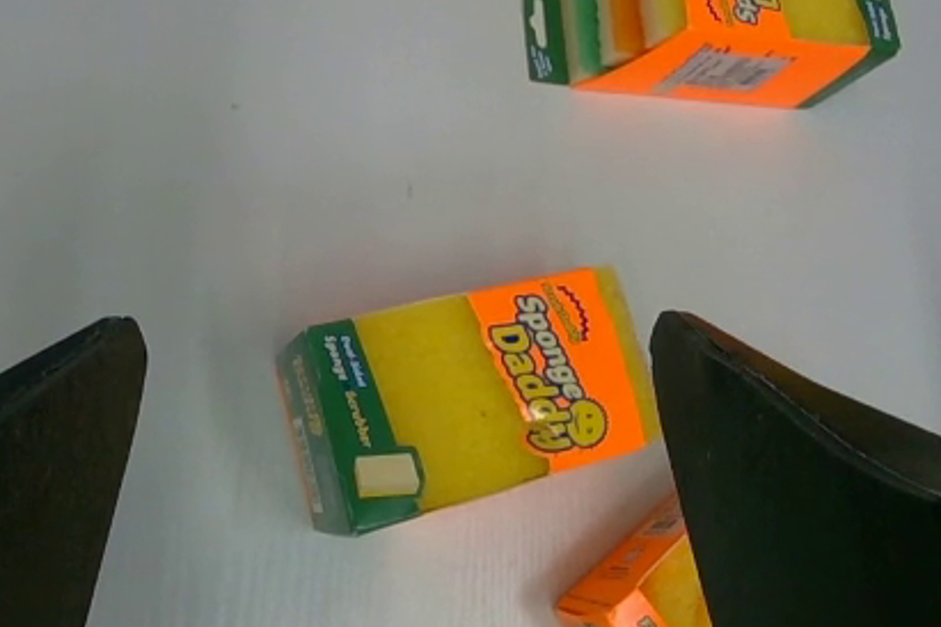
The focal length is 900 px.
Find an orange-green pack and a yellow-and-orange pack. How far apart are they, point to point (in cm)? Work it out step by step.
Orange-green pack: at (436, 403), depth ≈ 30.7 cm
Yellow-and-orange pack: at (635, 616), depth ≈ 32.8 cm
Offset across the image ≈ 11.2 cm
Depth offset = 32.8 - 30.7 = 2.1 cm
Total distance = sqrt(offset across the image^2 + depth offset^2) = sqrt(11.2^2 + 2.1^2) = 11.4 cm
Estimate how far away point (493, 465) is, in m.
0.31
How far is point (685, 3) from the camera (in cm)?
39.0
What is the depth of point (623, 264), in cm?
41.9
